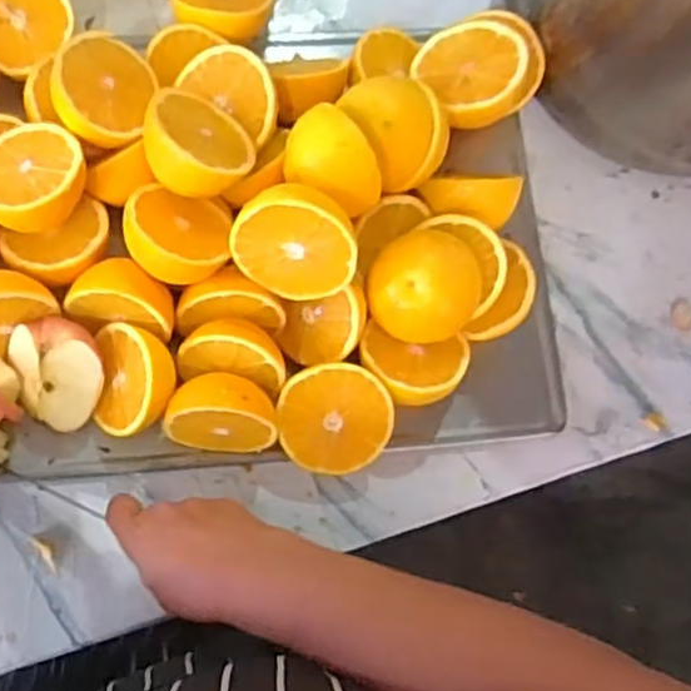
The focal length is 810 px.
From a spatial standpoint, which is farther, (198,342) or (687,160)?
(687,160)

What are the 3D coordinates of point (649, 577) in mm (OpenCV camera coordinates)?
(488, 382, 1385)

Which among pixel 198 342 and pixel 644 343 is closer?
pixel 198 342

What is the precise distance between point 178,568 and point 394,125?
31.6 centimetres

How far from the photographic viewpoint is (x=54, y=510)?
530 millimetres

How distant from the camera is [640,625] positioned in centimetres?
134.9

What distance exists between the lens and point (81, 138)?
0.52 meters

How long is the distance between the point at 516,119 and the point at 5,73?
1.299 feet

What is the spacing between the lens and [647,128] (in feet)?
2.15

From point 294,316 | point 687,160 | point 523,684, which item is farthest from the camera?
point 687,160

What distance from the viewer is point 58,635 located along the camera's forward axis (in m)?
0.51

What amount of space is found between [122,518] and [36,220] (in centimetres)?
19.9

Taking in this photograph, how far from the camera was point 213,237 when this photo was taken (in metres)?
0.53

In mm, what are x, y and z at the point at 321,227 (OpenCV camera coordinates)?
(-16, -70, 498)

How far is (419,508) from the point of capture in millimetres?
596

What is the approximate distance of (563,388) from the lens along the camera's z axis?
64.6 cm

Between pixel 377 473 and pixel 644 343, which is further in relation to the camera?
pixel 644 343

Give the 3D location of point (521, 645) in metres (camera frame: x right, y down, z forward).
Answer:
(0.072, 0.124, 0.340)

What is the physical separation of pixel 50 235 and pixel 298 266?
6.71 inches

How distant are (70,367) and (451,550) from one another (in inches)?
36.94

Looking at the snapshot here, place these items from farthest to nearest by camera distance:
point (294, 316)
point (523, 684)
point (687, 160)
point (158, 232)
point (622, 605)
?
1. point (622, 605)
2. point (687, 160)
3. point (294, 316)
4. point (158, 232)
5. point (523, 684)

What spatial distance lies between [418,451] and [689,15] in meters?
0.34

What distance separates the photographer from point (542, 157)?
2.279 ft
